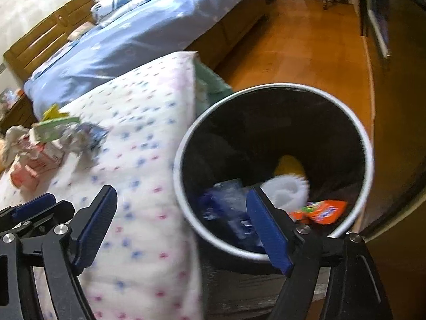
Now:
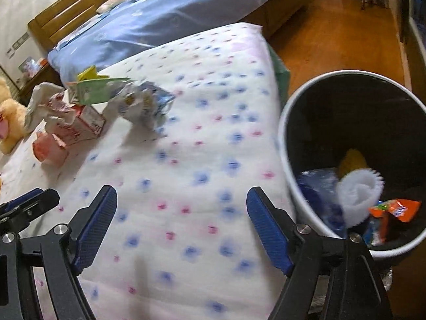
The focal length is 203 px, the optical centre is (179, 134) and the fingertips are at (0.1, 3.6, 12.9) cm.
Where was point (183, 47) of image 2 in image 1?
[124, 83]
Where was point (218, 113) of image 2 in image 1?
[134, 143]
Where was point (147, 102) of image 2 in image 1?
[84, 139]
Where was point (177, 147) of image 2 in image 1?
[104, 172]
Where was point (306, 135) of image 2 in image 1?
[228, 149]
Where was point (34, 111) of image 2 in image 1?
[9, 149]
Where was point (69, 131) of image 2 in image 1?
[38, 163]
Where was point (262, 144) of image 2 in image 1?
[157, 165]
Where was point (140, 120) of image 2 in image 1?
[83, 153]
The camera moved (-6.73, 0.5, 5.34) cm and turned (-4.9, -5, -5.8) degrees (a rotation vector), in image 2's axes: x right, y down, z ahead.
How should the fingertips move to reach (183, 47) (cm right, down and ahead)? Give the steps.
Match in image 1: (124, 83)
Lens distortion: too large to triangulate
Depth by eye ≈ 30.6 cm
Right of the camera ≈ 0.6 cm
Down from the camera ≈ -13.9 cm
Offset = (right, down, depth) - fingertips = (0.6, -13.9, 30.6) - (0.1, 3.6, 12.9) = (0.5, -17.5, 17.7) cm
Would closing now pinch that exact spot? no
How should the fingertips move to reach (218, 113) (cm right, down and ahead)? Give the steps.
Match in image 1: (134, 143)
Lens distortion: small
Without the rotation = (134, 143) rotated by (4.9, 5, 5.8) degrees = (152, 122)
Shift in x = 152 - 218 = -66 px
Pixels from centre = 152 - 179 = -27 px
Depth = (focal length * move right - pixels from centre * move ahead) / shift = (203 * (-6.73) - (-27) * 5.34) / (-66) = (-1366.19 - (-144.18)) / (-66) = -1222.01 / (-66) = 18.5 cm
Right of the camera = (x - centre x) * depth / focal length = (218 - 179) * 18.5 / 203 = 3.6 cm
Down from the camera = (y - centre y) * depth / focal length = (113 - 134) * 18.5 / 203 = -1.9 cm
Offset = (right, down, depth) - fingertips = (3.6, -1.9, 18.5) - (0.1, 3.6, 12.9) = (3.5, -5.5, 5.6) cm
Would closing now pinch that exact spot? no
